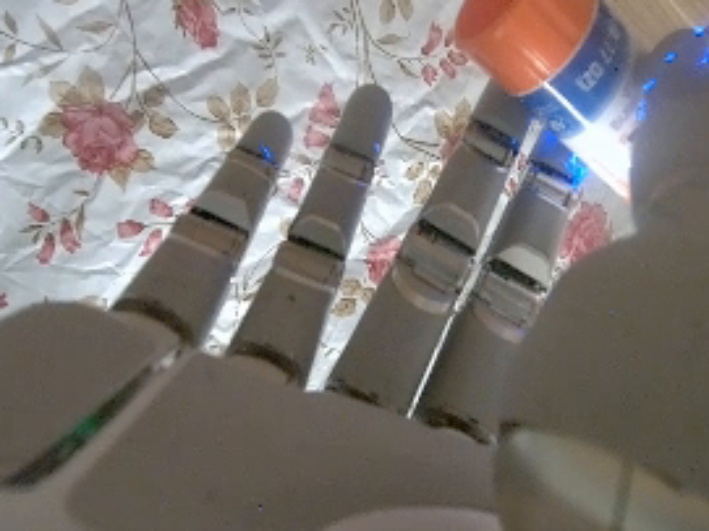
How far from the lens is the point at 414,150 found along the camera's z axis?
1.850 ft

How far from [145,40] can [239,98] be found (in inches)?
3.16

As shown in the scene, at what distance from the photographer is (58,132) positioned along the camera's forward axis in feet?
1.570

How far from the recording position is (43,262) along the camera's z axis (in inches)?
19.47

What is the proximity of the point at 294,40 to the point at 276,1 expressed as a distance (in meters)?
0.032

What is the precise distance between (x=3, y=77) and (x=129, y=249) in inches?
5.75

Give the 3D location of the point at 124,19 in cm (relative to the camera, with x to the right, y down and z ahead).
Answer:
(-17.5, -17.6, 46.7)

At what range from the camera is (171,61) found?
0.482 metres

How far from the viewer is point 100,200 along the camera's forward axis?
0.491m

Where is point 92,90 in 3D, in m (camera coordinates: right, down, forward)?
(-0.201, -0.127, 0.475)

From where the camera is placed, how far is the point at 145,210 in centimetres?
50.1

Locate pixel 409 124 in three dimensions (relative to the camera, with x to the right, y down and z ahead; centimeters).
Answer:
(5.5, -12.5, 55.5)

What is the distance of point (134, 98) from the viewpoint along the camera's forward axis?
18.96 inches

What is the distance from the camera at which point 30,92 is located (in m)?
0.462

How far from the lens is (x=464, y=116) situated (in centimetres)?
57.4
